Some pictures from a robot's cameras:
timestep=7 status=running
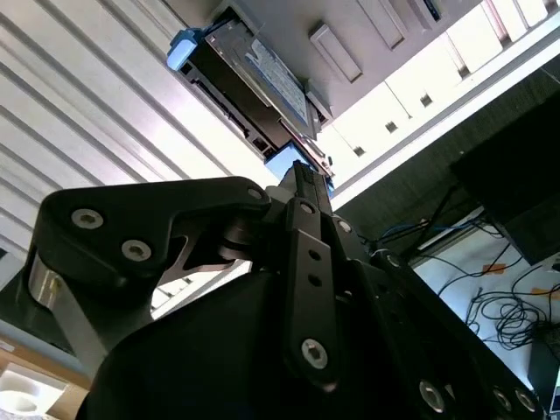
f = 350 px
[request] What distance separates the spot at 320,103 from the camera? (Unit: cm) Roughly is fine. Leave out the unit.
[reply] 30
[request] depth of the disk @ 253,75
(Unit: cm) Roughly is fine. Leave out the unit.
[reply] 19
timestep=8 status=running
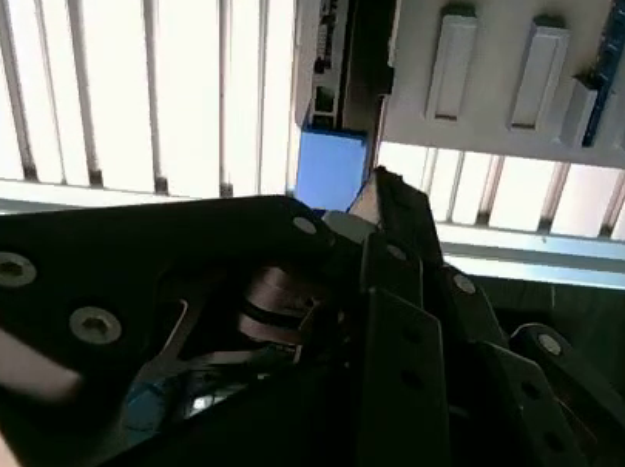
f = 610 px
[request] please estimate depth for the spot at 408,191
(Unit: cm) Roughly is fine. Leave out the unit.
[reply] 16
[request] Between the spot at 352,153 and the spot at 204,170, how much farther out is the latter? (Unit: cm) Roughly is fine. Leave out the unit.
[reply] 18
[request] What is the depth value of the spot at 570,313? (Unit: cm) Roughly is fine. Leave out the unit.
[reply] 139
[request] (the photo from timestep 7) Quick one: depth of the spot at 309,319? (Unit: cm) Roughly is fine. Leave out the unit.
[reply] 7
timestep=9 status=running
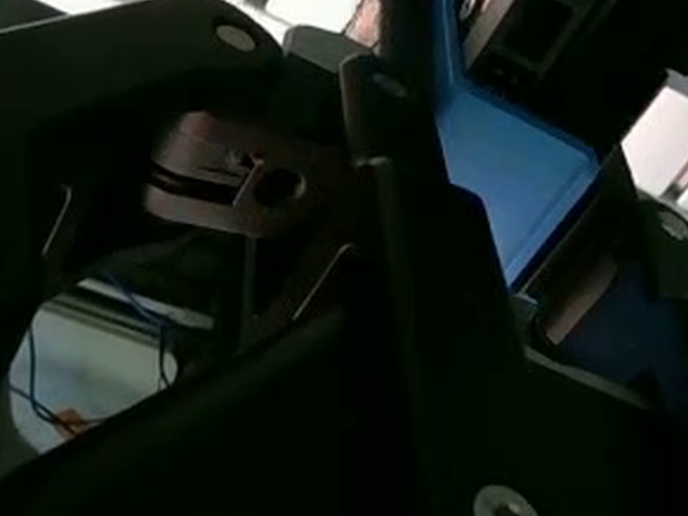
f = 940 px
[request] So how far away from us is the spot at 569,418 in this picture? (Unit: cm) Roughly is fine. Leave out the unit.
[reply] 9
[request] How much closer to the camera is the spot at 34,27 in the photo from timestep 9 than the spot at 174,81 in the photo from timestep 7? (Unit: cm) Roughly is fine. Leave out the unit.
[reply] 23
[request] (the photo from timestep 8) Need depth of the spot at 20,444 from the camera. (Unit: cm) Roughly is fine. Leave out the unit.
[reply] 7
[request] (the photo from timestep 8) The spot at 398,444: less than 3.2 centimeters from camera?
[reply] no
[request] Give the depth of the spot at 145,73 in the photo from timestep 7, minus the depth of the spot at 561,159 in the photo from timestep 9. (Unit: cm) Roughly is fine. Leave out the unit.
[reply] 20
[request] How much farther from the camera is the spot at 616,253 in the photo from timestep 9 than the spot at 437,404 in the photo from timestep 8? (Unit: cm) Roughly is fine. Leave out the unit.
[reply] 4
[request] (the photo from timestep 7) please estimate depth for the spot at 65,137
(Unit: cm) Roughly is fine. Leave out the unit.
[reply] 36
